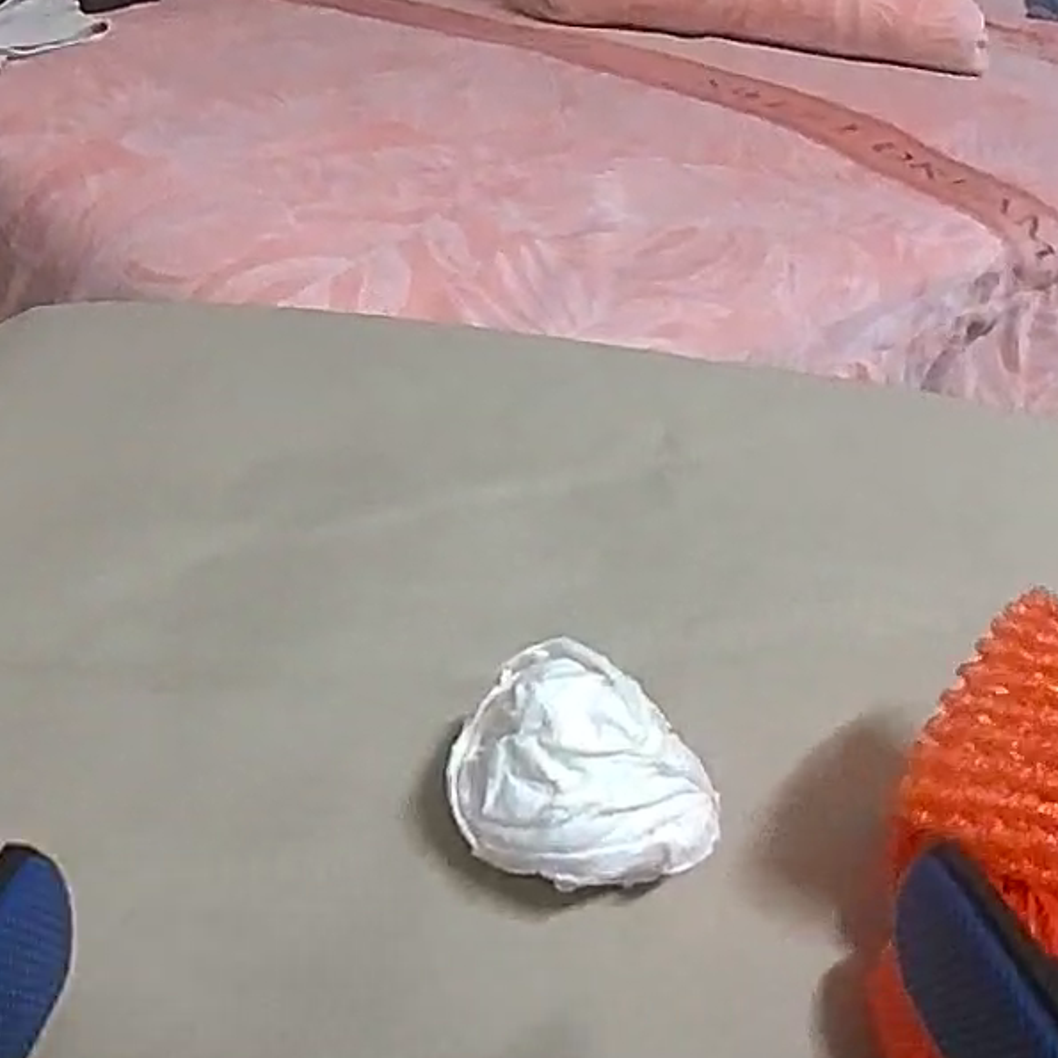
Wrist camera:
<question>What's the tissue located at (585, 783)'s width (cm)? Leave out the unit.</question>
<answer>4.8</answer>
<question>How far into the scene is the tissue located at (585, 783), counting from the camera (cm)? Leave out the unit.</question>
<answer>20.7</answer>
